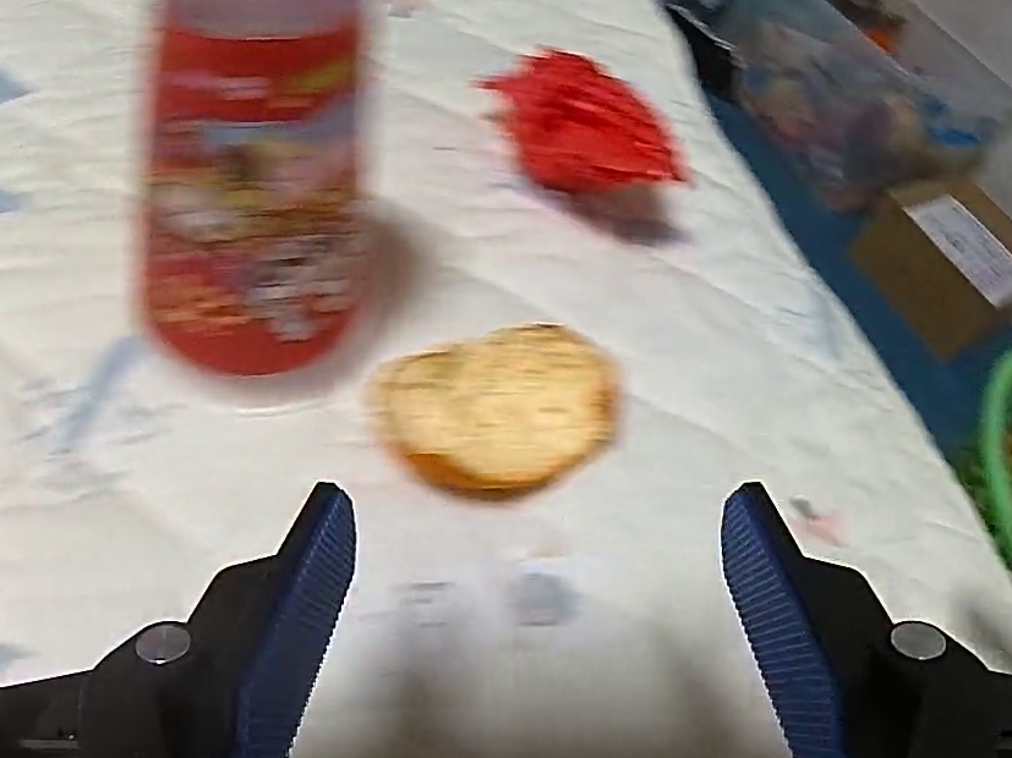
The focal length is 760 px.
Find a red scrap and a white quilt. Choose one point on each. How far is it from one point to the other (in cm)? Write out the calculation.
Red scrap: at (585, 135), depth ≈ 30.4 cm
White quilt: at (34, 493), depth ≈ 17.6 cm
Gap in the image plane ≈ 20.5 cm
Depth gap = 30.4 − 17.6 = 12.8 cm
Distance = √(gap in the image plane² + depth gap²) = √(20.5² + 12.8²) = 24.2 cm
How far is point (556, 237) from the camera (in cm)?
30.9
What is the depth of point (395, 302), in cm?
26.3
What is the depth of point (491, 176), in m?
0.327
